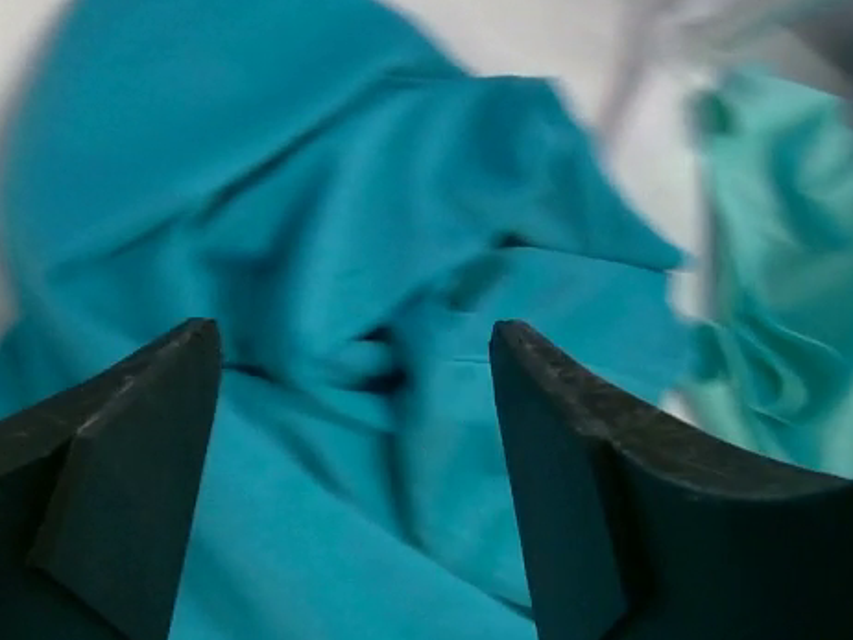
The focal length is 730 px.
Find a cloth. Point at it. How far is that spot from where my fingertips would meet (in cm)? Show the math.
Where the fingertips would meet: at (353, 332), depth: about 14.9 cm
Cloth: at (242, 146), depth: about 26.5 cm
Forward = object depth - fingertip depth = 26.5 - 14.9 = 11.6 cm
Right of the fingertips: about -4.5 cm
Down from the fingertips: about -5.5 cm
Distance = sqrt(forward^2 + right^2 + down^2) = sqrt(11.6^2 + (-4.5)^2 + (-5.5)^2) = 13.6 cm
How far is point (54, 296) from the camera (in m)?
0.216
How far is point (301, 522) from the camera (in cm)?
24.6
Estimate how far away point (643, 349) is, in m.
0.363
